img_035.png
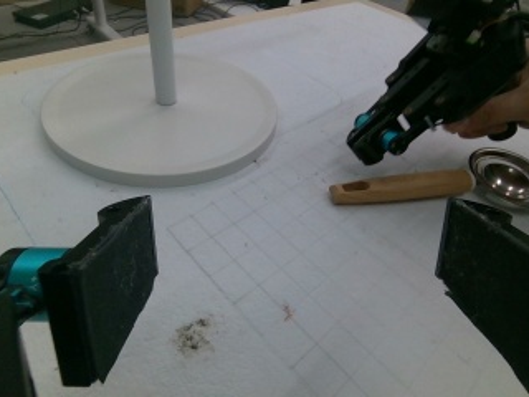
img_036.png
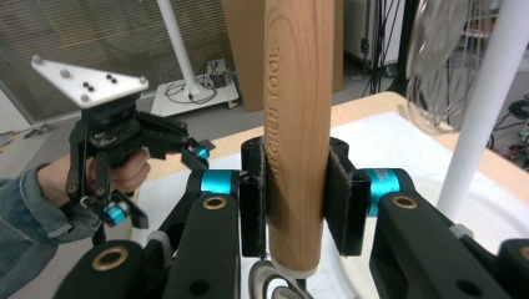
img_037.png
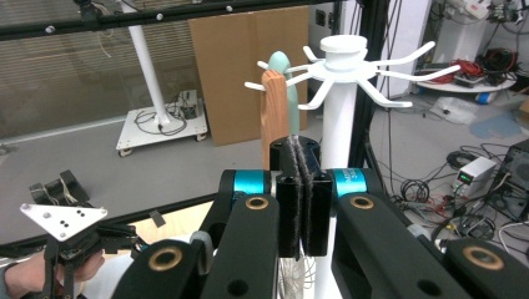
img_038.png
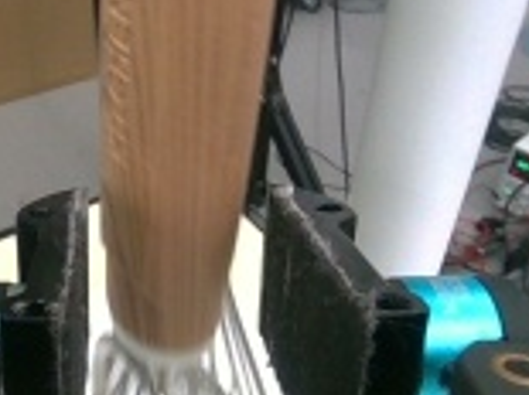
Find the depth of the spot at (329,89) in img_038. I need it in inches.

79.1 inches

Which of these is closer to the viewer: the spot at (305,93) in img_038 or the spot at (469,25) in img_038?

The spot at (469,25) in img_038

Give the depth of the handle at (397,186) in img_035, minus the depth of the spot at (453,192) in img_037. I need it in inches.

-45.7 inches

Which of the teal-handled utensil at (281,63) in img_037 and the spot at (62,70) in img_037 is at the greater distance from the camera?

The spot at (62,70) in img_037

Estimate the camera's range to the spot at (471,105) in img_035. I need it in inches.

9.7 inches

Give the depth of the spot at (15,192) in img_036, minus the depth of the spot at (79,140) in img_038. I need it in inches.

-55.6 inches

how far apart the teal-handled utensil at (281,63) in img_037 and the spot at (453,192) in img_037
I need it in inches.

64.5 inches

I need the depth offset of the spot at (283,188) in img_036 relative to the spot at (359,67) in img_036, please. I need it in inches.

-81.3 inches

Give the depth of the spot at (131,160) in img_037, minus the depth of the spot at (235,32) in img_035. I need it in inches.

56.1 inches

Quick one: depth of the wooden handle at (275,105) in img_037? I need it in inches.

6.1 inches

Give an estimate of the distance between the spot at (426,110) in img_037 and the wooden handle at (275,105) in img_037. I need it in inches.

96.9 inches

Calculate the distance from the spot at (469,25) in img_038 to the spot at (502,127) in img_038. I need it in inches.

73.0 inches

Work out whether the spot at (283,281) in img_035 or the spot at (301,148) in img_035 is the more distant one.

The spot at (301,148) in img_035

